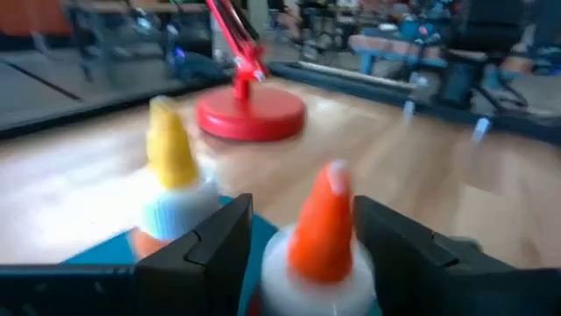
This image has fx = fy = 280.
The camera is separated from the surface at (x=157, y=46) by 345.8 cm.
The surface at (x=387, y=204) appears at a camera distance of 24.3 cm.
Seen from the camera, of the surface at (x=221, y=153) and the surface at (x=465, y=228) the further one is the surface at (x=221, y=153).
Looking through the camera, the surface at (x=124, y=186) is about 24.7 cm away.
